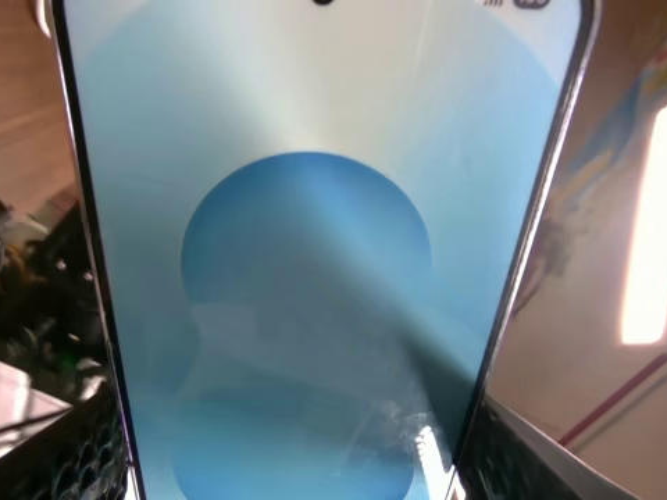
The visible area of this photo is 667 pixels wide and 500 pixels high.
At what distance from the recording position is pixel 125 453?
0.087m

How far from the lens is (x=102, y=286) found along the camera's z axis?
0.075m

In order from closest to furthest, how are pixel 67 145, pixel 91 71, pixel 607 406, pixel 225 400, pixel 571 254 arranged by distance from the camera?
pixel 91 71
pixel 225 400
pixel 67 145
pixel 607 406
pixel 571 254

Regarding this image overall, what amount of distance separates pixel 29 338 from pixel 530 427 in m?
0.471

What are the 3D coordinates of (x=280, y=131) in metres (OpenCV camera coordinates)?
(-0.008, -0.017, 0.065)

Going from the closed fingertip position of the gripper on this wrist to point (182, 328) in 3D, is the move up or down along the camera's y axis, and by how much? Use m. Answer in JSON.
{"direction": "up", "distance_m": 0.020}

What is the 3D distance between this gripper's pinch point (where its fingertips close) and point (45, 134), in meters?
0.626

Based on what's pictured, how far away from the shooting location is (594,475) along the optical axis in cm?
6.4

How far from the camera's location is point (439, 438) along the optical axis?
0.295 ft

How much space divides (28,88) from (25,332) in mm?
275

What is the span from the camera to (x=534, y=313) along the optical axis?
316.7 centimetres

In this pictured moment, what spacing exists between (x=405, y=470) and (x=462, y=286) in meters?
0.042

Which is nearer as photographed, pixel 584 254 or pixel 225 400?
pixel 225 400

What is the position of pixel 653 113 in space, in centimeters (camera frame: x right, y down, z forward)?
(179.7, -77.2, 267.3)

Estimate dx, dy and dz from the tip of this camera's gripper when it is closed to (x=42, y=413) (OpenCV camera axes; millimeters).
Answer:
(-307, 143, 365)

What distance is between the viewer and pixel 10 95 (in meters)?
0.451

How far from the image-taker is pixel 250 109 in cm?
6.4

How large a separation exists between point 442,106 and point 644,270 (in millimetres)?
2835

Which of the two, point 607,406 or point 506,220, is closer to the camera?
point 506,220

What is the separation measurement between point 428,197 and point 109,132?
0.049 metres

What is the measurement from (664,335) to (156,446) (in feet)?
9.233

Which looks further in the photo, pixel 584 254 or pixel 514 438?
pixel 584 254

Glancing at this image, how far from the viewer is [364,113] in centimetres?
6.5

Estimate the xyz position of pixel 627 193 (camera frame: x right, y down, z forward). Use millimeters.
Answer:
(1671, -322, 2698)

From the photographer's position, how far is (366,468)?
3.67 inches

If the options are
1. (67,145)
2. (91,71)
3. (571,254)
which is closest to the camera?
(91,71)

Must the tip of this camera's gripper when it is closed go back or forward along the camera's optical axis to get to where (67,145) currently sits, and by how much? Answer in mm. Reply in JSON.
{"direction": "forward", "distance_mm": 544}
